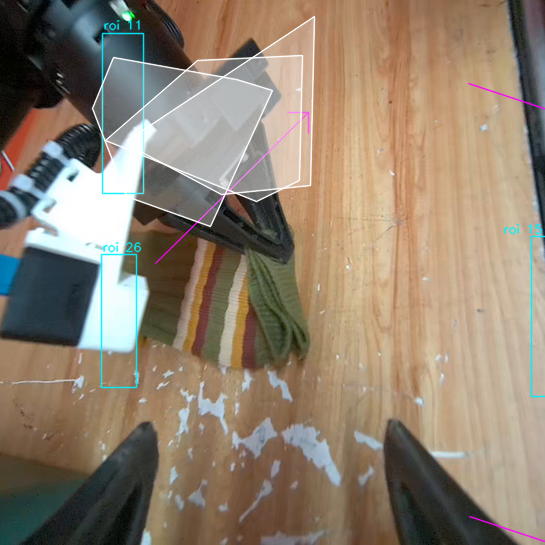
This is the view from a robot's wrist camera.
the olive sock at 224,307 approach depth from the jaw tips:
12.6 cm
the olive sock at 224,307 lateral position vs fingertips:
Left: 2.8 cm
